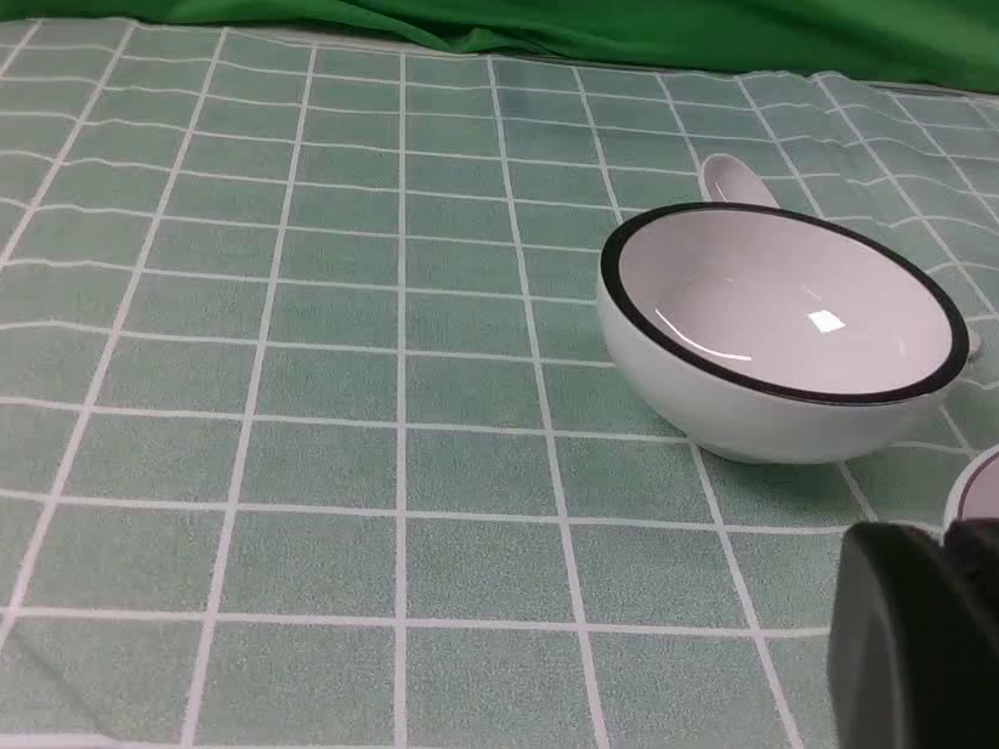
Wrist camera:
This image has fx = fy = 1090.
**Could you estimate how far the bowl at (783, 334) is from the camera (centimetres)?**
around 36.9 centimeters

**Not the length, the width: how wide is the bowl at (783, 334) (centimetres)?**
around 11.1 centimeters

